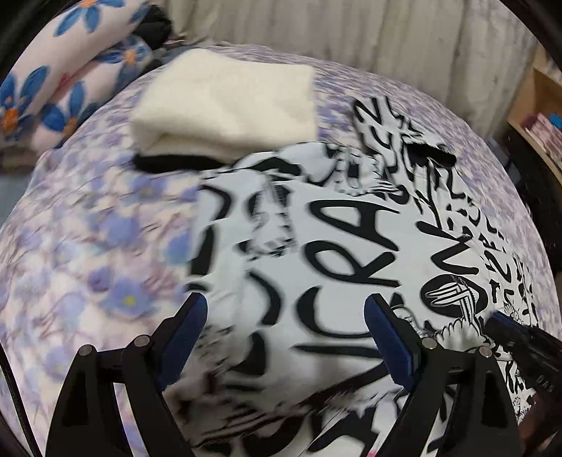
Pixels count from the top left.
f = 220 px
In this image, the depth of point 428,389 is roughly 4.3 cm.
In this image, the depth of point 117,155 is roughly 28.1 cm.
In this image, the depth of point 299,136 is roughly 26.0 cm.
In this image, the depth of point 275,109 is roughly 27.4 cm.
